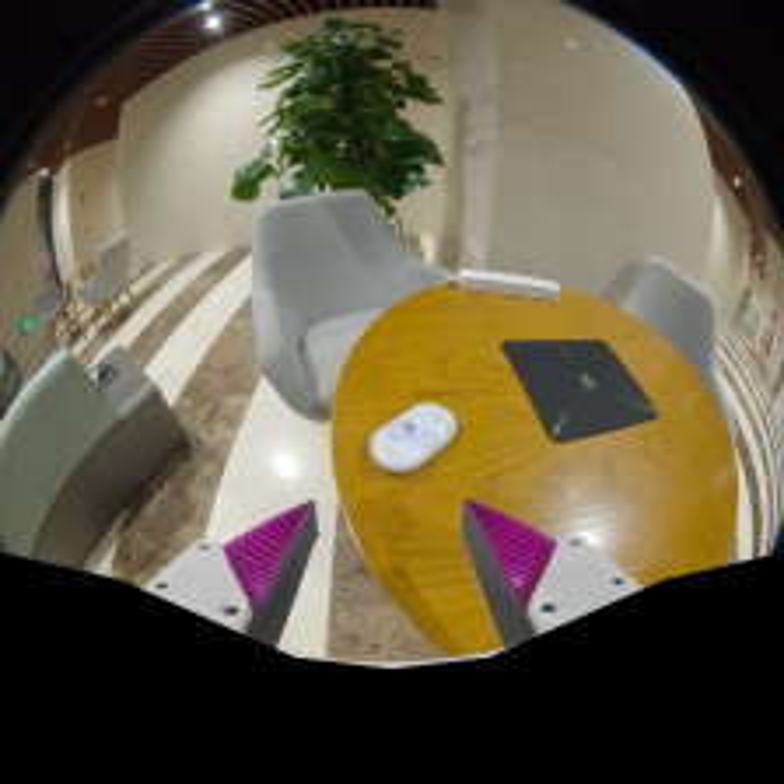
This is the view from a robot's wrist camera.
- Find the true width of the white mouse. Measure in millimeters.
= 48
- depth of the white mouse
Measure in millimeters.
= 305
